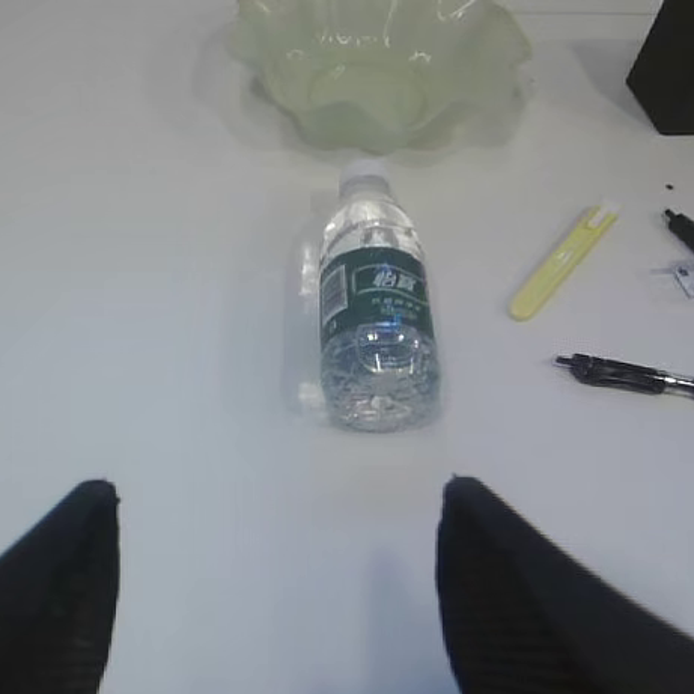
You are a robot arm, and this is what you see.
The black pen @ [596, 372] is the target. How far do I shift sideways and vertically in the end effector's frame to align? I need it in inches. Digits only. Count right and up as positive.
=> [+7.2, -3.8]
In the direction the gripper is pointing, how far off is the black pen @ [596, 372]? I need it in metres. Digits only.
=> 0.282
